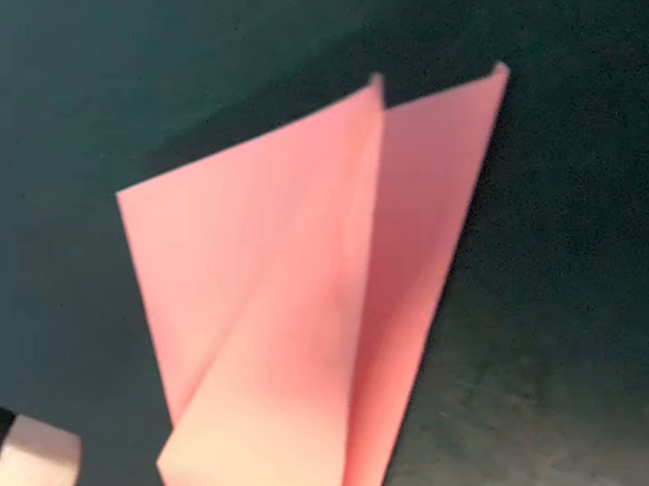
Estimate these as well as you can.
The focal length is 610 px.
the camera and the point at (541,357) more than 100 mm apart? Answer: yep
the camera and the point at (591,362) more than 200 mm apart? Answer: nope
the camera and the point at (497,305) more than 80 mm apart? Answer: yep
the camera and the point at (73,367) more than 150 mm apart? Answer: yep
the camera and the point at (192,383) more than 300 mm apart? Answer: nope
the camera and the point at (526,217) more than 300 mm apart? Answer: nope
